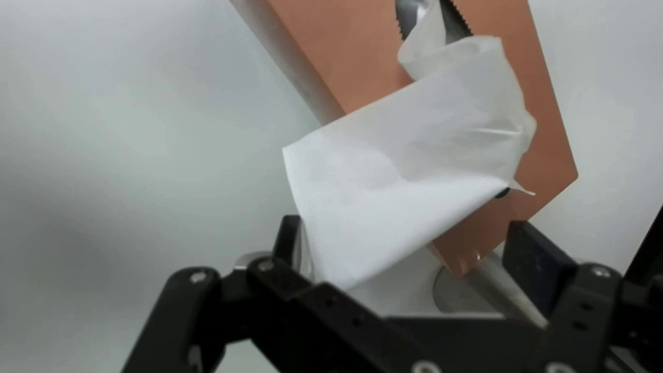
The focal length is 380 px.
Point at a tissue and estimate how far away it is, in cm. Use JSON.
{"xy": [403, 155], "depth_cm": 14.3}
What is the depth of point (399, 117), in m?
0.141
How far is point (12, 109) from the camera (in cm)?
24.2
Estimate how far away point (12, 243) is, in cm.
27.4
